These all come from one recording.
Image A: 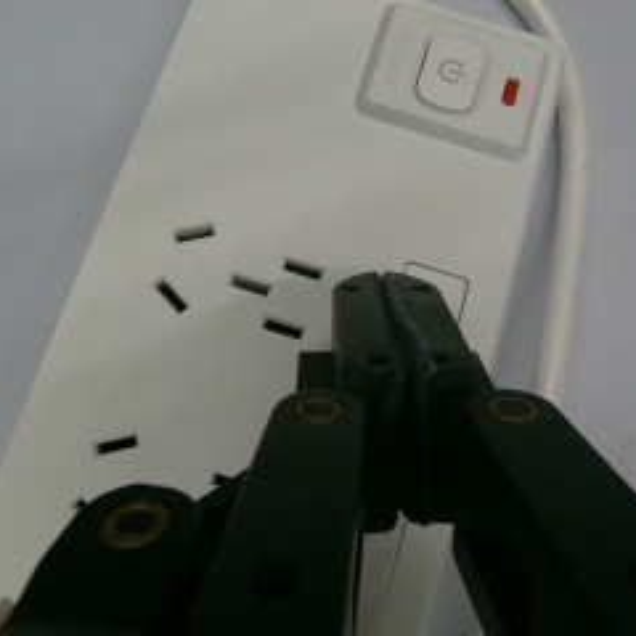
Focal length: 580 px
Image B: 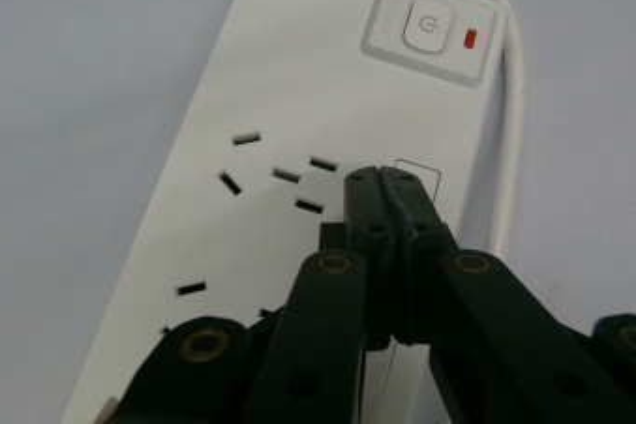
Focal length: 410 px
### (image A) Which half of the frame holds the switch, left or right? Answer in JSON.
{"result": "right"}

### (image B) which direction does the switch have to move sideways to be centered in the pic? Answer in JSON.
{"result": "left"}

